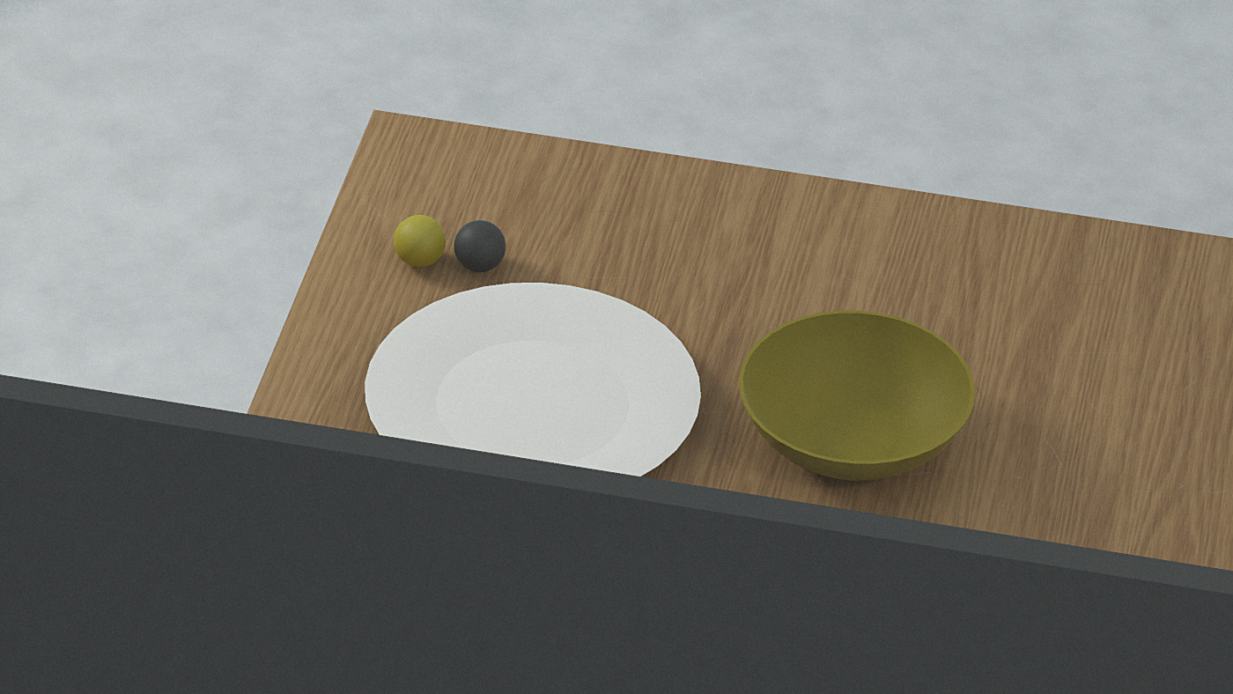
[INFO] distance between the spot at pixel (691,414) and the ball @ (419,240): 0.27 m
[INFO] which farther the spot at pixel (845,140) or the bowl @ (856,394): the spot at pixel (845,140)
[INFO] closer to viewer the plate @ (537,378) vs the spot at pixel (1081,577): the spot at pixel (1081,577)
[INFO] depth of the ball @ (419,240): 3.67 m
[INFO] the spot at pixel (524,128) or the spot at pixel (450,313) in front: the spot at pixel (450,313)
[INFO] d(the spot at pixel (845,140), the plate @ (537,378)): 1.33 m
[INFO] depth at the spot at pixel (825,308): 3.67 m
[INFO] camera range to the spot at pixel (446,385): 3.58 m
